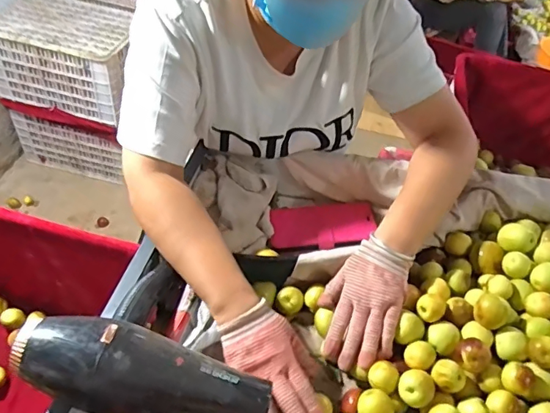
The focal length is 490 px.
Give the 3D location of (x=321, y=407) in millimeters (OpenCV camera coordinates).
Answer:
(52, 223, 538)

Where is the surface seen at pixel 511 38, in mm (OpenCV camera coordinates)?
(1229, -874, 2519)

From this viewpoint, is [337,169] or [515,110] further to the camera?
[515,110]

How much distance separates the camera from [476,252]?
67.4 cm

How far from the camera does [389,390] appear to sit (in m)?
0.548

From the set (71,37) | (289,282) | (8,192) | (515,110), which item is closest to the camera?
(289,282)

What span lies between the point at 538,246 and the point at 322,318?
0.306 m

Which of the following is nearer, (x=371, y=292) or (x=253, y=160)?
(x=371, y=292)

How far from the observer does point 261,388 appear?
0.479 metres

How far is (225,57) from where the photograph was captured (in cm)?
67.0

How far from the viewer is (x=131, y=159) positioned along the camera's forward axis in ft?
2.100

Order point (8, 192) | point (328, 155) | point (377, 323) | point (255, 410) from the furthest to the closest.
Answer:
point (8, 192) > point (328, 155) > point (377, 323) > point (255, 410)

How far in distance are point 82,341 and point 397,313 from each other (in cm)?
35.3

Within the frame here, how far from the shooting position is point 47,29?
166.6 centimetres

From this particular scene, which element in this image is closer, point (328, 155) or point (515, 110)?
point (328, 155)

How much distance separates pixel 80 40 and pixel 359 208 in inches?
49.42

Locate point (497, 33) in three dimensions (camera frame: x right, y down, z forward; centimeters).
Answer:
(113.9, -88.8, 248.8)

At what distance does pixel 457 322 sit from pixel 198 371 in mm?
325

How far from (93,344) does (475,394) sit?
0.421 m

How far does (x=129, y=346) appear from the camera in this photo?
46.3 centimetres

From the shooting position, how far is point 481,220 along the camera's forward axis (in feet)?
2.358

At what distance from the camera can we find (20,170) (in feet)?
6.354

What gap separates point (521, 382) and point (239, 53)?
0.534m
